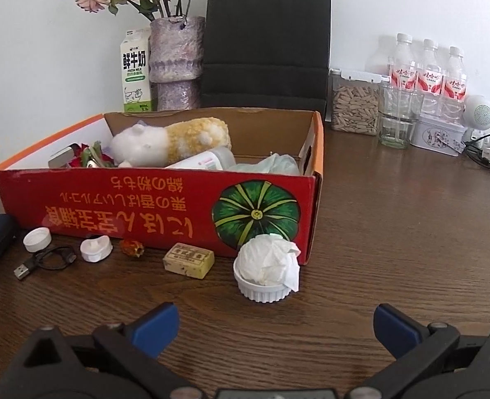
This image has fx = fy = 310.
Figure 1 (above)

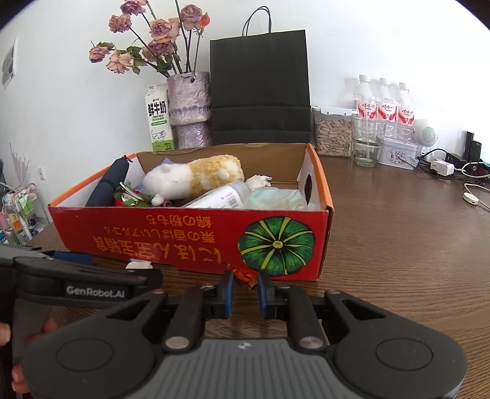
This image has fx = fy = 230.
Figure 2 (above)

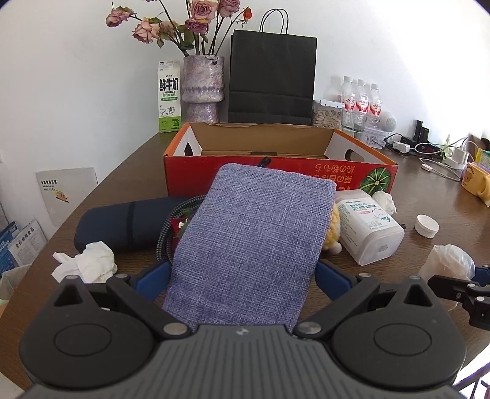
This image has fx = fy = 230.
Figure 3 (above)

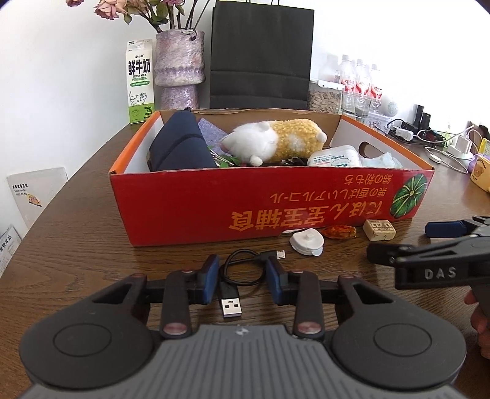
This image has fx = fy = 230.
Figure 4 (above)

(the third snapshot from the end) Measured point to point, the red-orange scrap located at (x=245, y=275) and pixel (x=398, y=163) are 50.1 centimeters apart.
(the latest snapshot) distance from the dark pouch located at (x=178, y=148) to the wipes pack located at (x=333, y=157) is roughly 16.8 centimeters
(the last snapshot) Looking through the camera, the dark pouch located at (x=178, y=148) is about 20.0 centimeters away.
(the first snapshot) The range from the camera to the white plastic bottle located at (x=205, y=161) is 25.2 centimeters.
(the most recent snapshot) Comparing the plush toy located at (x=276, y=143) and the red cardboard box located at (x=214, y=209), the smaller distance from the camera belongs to the red cardboard box.
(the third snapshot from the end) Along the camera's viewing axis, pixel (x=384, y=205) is 30.1 centimeters out.
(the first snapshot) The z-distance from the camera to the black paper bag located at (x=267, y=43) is 55.1 centimeters.
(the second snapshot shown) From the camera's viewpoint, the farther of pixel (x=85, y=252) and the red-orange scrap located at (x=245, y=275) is pixel (x=85, y=252).
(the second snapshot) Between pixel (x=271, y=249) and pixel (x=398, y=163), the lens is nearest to pixel (x=271, y=249).
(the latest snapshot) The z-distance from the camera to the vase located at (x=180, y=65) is 45.9 centimeters.
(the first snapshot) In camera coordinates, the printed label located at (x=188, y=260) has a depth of 21.0 centimeters.
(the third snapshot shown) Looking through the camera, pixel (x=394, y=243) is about 20.5 centimeters away.
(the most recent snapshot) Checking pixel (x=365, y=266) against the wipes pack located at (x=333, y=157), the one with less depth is pixel (x=365, y=266).
